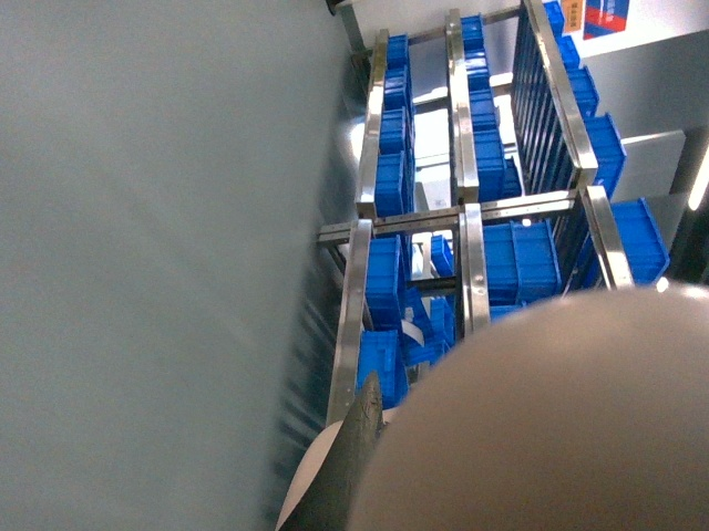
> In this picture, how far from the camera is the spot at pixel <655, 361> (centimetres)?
roughly 6.1 cm
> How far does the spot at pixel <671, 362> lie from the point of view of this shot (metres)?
roughly 0.060 m
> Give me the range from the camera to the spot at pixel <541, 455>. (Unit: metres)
roughly 0.058 m
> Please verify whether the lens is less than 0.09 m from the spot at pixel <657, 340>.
yes
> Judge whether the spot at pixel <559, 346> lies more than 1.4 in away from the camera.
yes
